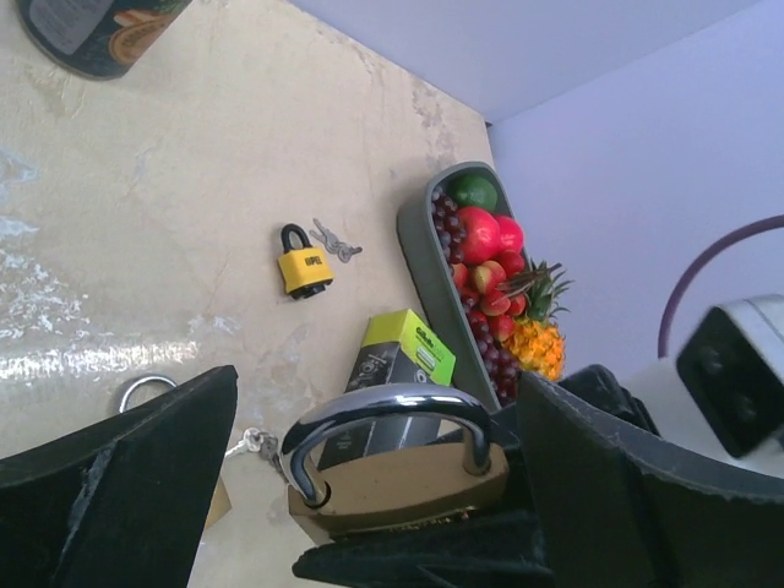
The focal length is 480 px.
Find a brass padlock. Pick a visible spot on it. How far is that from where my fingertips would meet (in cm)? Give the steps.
Where the fingertips would meet: pixel (373, 376), depth ≈ 14.8 cm
Brass padlock: pixel (409, 486), depth ≈ 15.6 cm
Ahead = object depth - fingertip depth = 15.6 - 14.8 = 0.8 cm
Right of the fingertips ≈ 1.1 cm
Down from the fingertips ≈ 3.8 cm
Total distance = sqrt(ahead^2 + right^2 + down^2) = sqrt(0.8^2 + 1.1^2 + 3.8^2) = 4.0 cm
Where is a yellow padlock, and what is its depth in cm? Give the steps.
Pixel: (306, 270)
Opposite edges: (294, 224), (312, 294)
Span in the image = sqrt((312 - 294)^2 + (294 - 224)^2) = 72 px
Real span ≈ 7.0 cm
Distance = focal length * real span / span in the image = 480 * 7.0 / 72 = 46.7 cm
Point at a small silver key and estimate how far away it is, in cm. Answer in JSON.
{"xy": [251, 440], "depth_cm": 38.5}
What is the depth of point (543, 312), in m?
0.706
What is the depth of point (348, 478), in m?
0.162
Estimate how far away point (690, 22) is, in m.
0.728
